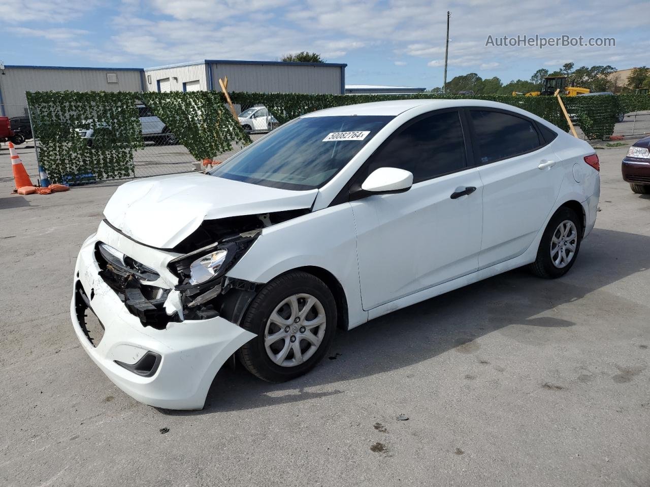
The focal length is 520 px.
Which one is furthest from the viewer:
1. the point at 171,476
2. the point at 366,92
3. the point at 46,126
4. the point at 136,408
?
the point at 366,92

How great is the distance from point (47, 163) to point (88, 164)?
89 cm

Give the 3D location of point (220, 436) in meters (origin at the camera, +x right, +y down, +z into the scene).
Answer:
(-0.56, 1.04, 2.78)

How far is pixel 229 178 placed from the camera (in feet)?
13.2

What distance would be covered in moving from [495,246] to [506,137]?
98cm

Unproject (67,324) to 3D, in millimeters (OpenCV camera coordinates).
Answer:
(-2110, 669, 4258)

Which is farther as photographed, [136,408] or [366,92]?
[366,92]

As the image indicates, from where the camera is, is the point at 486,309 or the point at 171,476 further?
the point at 486,309

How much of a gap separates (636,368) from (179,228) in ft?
10.0

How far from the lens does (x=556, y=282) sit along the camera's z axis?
5043mm

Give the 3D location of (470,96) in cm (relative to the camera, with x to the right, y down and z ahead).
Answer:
(745, -755, 2658)

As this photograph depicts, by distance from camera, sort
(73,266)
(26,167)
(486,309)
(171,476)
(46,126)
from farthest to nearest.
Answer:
(26,167) → (46,126) → (73,266) → (486,309) → (171,476)

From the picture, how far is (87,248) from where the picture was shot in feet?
12.2

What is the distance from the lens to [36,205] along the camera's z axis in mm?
9820

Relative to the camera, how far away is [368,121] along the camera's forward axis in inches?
155

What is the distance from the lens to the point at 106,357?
9.96ft

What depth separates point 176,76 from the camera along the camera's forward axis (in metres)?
36.9

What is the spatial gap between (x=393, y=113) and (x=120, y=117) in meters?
10.9

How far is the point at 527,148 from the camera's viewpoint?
15.2ft

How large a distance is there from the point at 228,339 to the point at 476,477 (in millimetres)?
1447

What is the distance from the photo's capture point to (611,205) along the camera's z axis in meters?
8.64

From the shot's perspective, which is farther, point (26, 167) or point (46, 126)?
point (26, 167)

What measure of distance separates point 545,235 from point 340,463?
3.18 m
